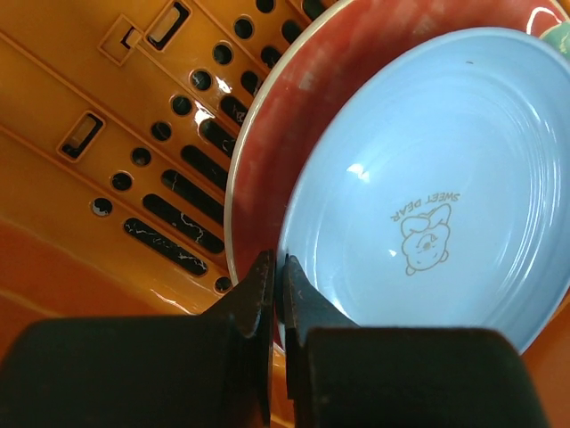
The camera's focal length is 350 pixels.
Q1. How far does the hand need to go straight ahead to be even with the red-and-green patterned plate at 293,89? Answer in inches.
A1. 1.9 in in the pointing direction.

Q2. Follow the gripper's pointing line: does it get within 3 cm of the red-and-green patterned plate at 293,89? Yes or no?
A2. No

